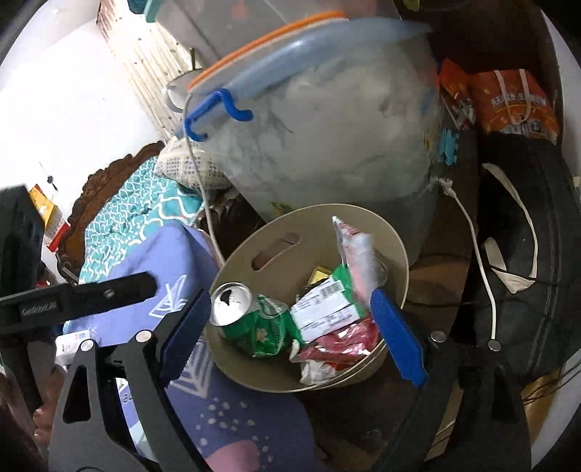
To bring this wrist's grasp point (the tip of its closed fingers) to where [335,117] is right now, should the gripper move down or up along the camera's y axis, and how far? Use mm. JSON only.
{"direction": "up", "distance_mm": 159}

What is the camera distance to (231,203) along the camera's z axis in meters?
0.58

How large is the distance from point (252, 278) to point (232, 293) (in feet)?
0.22

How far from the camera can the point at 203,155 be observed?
20.17 inches

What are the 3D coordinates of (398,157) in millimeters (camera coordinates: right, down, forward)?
(125, -88, 226)

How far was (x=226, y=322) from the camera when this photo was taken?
209 millimetres

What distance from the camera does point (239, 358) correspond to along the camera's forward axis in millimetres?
202

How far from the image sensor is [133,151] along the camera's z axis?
1.85 m

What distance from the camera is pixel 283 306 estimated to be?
9.83 inches

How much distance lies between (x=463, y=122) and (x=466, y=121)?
0.01 meters

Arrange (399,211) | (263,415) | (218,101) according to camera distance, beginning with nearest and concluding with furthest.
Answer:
(263,415) → (218,101) → (399,211)

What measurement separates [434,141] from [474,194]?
203 mm

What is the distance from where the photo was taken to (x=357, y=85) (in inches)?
6.75

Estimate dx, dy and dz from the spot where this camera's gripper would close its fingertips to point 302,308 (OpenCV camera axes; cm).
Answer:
(1.3, 4.7, 11.1)

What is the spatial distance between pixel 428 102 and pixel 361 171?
197 mm

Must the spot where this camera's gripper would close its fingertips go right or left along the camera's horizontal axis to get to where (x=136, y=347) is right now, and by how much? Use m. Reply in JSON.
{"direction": "left", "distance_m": 0.057}

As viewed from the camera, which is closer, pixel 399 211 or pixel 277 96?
pixel 277 96

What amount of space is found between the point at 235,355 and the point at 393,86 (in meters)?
0.32

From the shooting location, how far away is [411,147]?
0.747 ft

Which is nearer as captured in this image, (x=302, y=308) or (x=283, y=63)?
(x=283, y=63)

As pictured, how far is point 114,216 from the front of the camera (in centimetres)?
148.8

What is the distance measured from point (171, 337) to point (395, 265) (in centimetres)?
18.7

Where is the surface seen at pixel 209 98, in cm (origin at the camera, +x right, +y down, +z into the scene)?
(-10.1, -16.8, 22.8)

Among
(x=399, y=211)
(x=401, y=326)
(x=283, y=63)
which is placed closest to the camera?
(x=401, y=326)

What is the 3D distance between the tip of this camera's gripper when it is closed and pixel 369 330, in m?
0.11

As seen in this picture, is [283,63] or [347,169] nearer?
[283,63]

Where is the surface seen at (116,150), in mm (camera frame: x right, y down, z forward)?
(-1830, -882, 1710)
